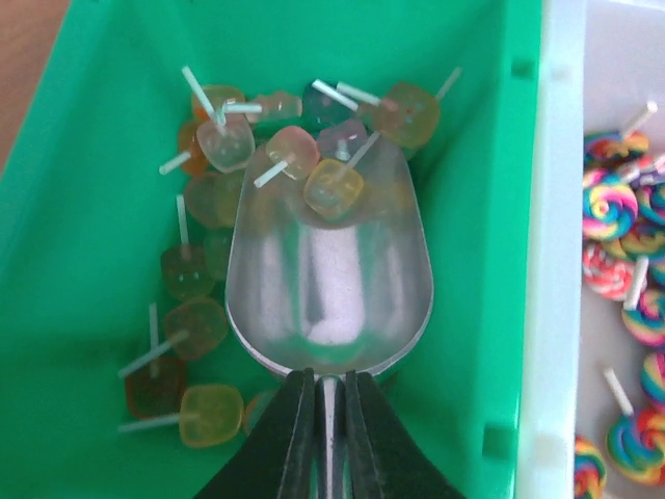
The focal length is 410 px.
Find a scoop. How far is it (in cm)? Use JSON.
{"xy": [330, 298], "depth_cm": 11.8}
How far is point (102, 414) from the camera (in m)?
0.136
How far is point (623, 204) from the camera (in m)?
0.159
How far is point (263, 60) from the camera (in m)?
0.151
